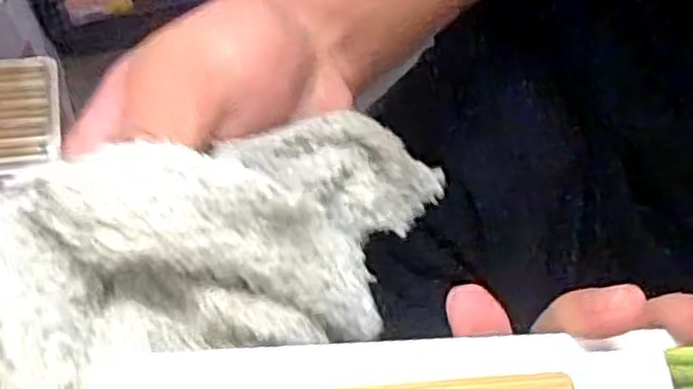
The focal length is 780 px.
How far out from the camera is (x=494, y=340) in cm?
21.9

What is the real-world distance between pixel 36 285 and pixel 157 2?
0.81 meters

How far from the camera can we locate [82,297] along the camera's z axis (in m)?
0.20

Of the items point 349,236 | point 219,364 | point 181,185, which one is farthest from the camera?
point 349,236

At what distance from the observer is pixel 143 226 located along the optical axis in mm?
193

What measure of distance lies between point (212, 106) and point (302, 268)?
5.4 cm

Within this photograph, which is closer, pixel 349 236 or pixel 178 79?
pixel 178 79

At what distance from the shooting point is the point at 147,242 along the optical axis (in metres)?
0.19

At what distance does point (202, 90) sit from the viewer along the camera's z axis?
22.4 centimetres

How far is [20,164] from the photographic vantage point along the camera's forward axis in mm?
662

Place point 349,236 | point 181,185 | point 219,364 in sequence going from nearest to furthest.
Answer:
point 219,364 < point 181,185 < point 349,236

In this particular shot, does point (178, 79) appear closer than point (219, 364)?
No

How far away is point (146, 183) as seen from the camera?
20.1 cm

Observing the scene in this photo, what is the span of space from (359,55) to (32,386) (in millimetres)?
175

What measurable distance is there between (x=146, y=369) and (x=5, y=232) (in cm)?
5.3

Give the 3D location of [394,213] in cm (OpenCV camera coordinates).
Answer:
(1.6, 0.7, 27.2)

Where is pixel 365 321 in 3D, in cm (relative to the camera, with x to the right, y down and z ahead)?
(0.6, 4.1, 24.8)

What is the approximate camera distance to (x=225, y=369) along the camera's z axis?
184 millimetres

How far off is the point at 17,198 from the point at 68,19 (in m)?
0.81

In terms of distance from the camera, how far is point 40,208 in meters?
0.20

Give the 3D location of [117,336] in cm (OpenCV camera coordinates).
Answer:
(-6.0, 3.7, 19.8)

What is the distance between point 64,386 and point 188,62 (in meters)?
0.10
